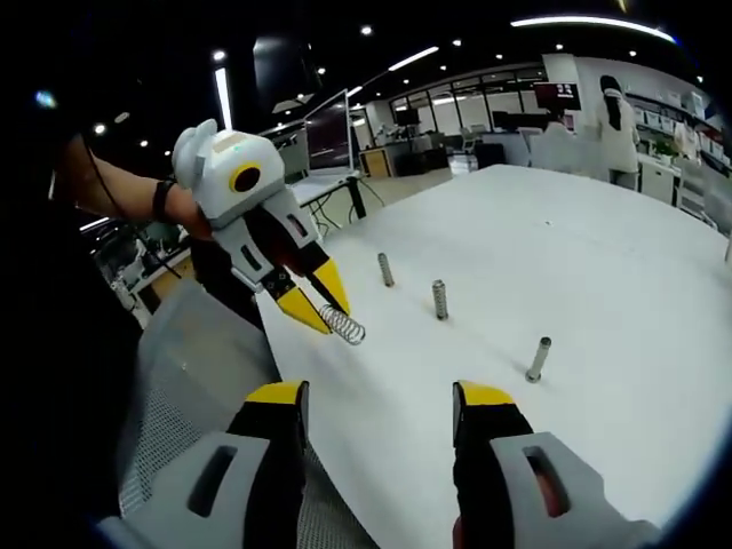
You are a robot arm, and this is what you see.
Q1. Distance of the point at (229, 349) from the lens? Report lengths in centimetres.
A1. The depth is 29.5cm.

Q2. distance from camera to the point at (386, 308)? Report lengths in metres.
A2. About 0.354m from the camera.

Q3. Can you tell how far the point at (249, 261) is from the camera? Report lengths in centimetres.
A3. Estimated at 17.7cm.

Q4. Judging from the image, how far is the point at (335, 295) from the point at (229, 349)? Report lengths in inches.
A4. ~8.8in

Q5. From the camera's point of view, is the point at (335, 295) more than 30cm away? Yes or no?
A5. no

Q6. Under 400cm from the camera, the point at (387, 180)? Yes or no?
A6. no

